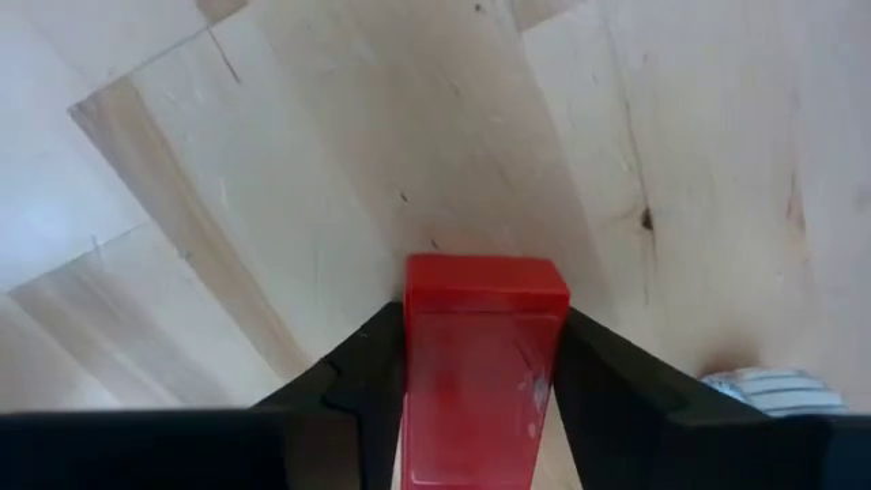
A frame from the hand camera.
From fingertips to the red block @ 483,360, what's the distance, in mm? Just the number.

23

